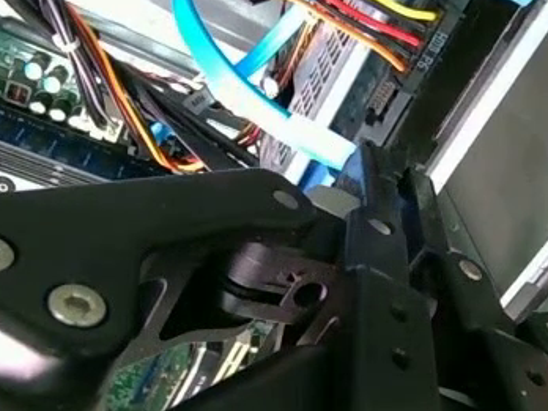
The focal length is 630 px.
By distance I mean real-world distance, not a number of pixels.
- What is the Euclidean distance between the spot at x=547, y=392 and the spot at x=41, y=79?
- The straight-line distance between the spot at x=547, y=392 and the spot at x=41, y=79 is 28.0 centimeters.
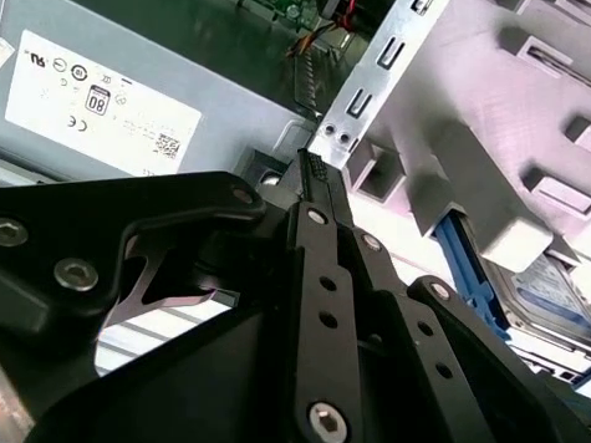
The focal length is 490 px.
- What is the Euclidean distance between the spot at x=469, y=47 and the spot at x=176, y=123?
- The straight-line distance between the spot at x=469, y=47 and the spot at x=176, y=123 is 22.9 centimeters.
